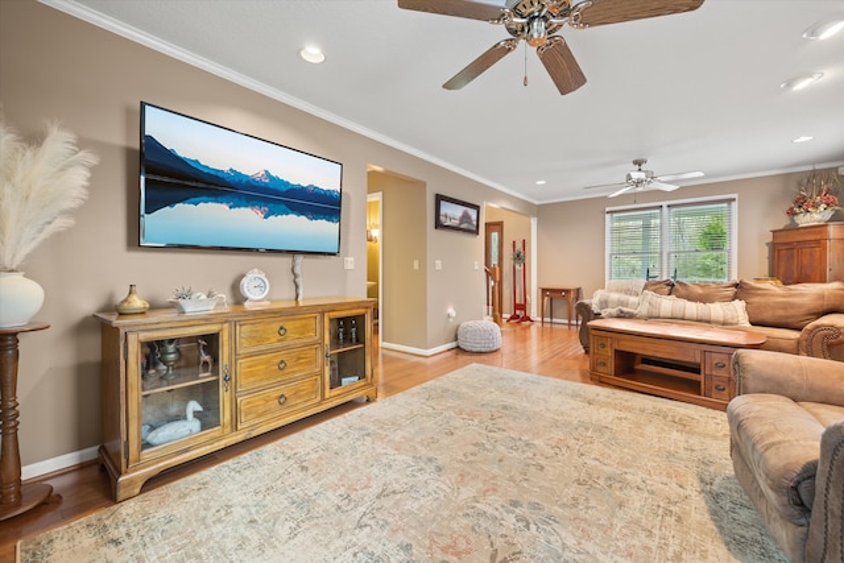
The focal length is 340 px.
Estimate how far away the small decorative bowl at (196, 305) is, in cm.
193.2
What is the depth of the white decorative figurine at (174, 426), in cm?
183.8
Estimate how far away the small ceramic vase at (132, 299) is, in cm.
180.6
